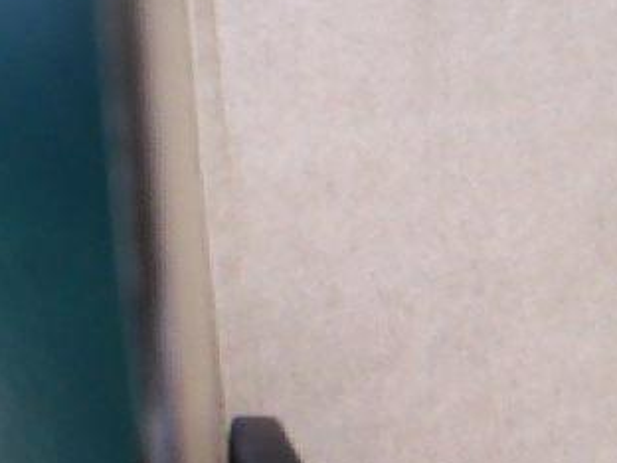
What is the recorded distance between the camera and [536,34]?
19.7 centimetres

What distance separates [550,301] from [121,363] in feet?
0.293

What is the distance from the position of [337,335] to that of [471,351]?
0.029 metres

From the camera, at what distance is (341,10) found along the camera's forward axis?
188 millimetres

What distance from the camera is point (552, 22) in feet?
0.647

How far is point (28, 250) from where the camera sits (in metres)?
0.187

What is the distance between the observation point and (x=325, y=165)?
19.3cm

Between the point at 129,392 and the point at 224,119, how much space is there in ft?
0.196

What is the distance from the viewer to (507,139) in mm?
201

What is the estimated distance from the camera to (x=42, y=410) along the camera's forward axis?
0.643ft

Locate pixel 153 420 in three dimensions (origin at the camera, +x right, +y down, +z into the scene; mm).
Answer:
(-32, 39, 200)

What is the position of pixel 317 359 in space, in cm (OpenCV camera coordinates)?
(0.2, 2.6, 20.0)

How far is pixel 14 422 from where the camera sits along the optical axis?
0.641 ft

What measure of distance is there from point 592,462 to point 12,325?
126 millimetres

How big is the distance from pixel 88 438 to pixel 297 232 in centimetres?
6.1

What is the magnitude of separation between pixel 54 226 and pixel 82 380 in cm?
3.3

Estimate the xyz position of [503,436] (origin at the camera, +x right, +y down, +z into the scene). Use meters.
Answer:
(0.041, 0.043, 0.213)

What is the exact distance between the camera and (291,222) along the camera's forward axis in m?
0.194
